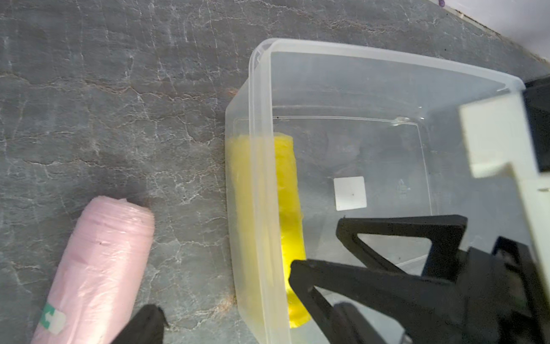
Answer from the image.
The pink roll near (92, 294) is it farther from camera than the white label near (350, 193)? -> no
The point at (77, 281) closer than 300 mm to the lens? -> yes
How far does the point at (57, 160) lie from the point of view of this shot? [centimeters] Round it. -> 18 cm
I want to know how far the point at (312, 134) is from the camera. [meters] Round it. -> 0.29 m
